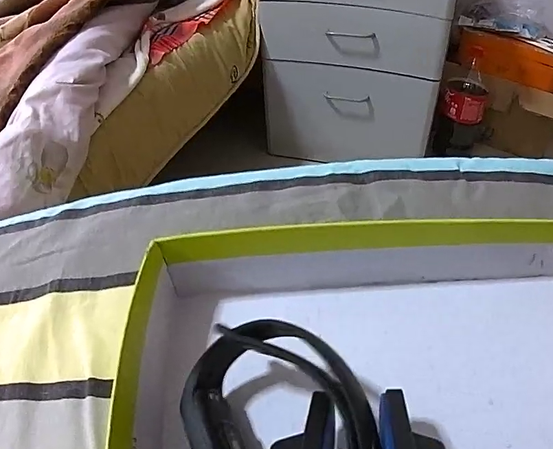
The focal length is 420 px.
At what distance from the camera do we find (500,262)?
159 mm

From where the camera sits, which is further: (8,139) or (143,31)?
(143,31)

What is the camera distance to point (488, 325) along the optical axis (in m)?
0.149

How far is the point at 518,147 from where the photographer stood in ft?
3.336

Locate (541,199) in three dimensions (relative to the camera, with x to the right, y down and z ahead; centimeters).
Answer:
(14.5, -1.9, 20.1)

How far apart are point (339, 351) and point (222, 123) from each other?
3.578 ft

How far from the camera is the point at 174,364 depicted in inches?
5.72

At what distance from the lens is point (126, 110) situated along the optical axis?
0.603 meters

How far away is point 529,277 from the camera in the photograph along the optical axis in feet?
0.536

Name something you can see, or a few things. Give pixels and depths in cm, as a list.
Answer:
- black wristband (224, 413): 12.1 cm
- cola bottle (461, 104): 88.8 cm

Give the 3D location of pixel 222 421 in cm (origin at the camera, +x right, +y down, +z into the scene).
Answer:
(-1.8, 5.9, 11.8)

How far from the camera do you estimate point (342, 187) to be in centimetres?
21.1

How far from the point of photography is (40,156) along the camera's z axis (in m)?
0.421

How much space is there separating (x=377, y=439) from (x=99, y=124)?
572mm

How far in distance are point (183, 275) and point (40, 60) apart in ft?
1.725

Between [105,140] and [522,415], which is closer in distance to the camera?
[522,415]

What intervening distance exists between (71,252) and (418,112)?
818 mm

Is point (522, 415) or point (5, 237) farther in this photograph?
point (5, 237)
